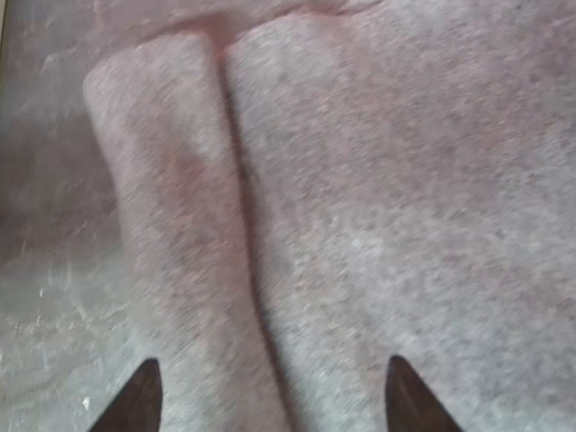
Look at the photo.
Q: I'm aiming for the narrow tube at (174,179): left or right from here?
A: left
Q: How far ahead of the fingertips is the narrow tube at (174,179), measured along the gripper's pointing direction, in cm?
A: about 13.6 centimetres
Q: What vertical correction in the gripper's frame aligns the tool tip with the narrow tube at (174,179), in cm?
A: down: 2.4 centimetres
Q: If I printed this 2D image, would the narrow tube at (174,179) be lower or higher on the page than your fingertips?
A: higher
